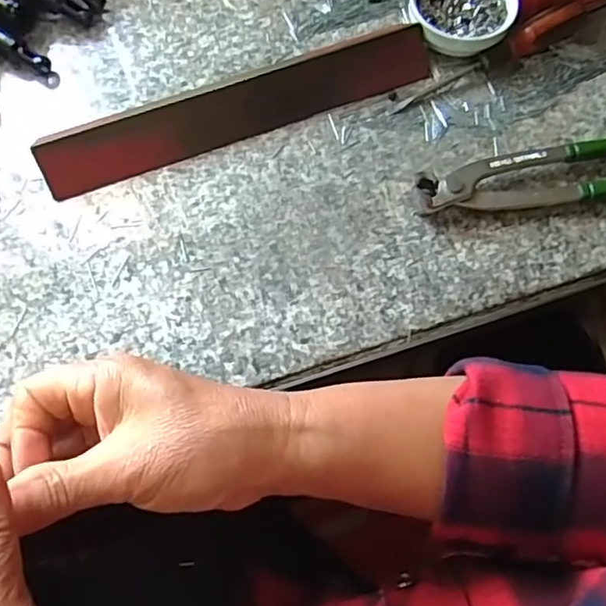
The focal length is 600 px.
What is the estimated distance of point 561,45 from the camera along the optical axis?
41.5cm

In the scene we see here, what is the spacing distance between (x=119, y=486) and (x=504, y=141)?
314 millimetres

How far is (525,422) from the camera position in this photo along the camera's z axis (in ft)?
0.870

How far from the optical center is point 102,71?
416mm

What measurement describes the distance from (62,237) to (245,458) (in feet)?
0.674

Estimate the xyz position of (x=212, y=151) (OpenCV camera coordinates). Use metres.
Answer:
(-0.059, -0.099, 0.389)

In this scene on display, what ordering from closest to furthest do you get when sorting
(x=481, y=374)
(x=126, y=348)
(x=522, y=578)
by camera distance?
(x=481, y=374)
(x=522, y=578)
(x=126, y=348)

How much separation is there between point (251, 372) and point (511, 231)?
0.182m

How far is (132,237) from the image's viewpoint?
1.211ft

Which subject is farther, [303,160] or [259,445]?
[303,160]

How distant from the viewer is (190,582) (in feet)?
1.568

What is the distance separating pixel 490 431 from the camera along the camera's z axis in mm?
264

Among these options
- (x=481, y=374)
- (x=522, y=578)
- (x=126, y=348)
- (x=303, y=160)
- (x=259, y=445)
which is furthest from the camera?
(x=303, y=160)

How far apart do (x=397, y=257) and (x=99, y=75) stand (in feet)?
0.803

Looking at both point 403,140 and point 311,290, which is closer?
point 311,290

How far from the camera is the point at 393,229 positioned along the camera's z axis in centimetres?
37.1

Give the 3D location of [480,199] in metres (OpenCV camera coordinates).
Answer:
(0.110, -0.064, 0.367)

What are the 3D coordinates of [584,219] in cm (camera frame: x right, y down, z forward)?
(17.7, -5.3, 37.4)

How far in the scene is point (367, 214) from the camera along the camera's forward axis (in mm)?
374

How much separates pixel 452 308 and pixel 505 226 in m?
0.066

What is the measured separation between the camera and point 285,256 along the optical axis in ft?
1.196

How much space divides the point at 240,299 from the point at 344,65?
17.1 centimetres
